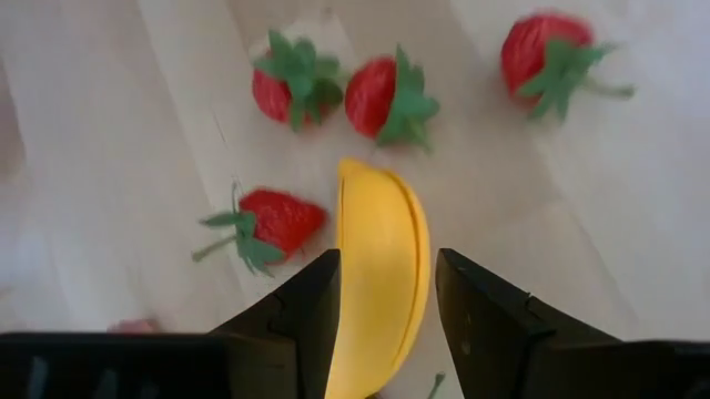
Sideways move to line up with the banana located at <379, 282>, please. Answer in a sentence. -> Seen from the wrist camera, the banana located at <379, 282> is offset from the fingertips by 0.3 centimeters to the left.
